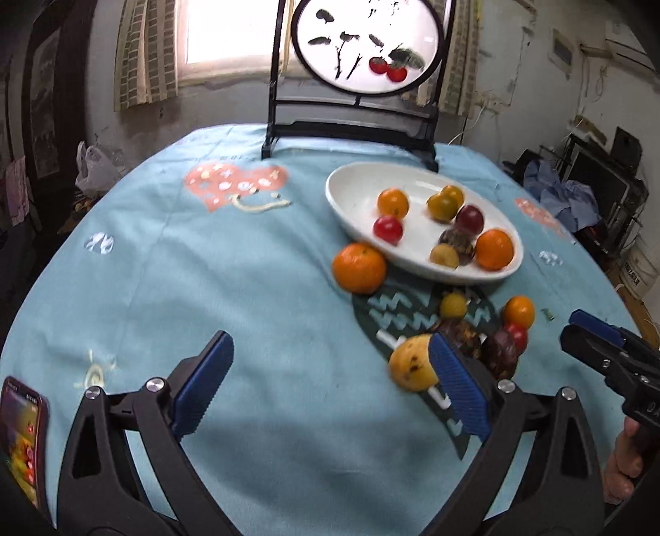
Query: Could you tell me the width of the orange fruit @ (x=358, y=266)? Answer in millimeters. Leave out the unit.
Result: 43
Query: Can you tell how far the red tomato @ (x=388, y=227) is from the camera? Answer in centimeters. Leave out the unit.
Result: 23.3
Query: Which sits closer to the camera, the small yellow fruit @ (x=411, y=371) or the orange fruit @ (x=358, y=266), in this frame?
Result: small yellow fruit
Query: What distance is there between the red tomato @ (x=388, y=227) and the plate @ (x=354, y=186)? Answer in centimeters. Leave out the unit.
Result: 12.0
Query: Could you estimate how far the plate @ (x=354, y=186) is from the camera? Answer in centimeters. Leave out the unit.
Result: 33.0
